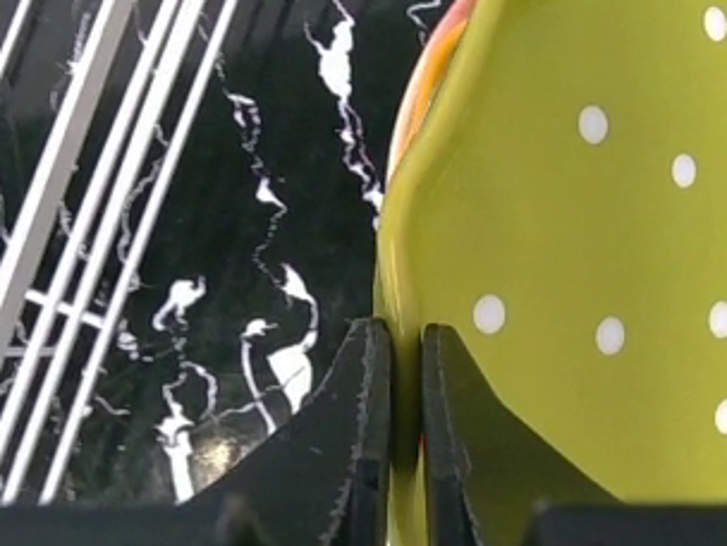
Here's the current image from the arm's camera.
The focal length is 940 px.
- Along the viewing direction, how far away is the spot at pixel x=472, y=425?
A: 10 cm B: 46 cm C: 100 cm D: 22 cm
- A
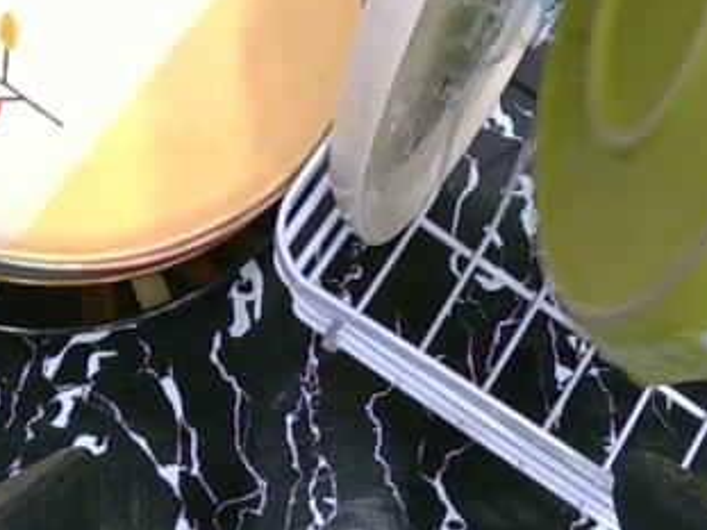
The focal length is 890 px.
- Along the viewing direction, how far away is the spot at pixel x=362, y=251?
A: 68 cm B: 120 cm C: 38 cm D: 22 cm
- C
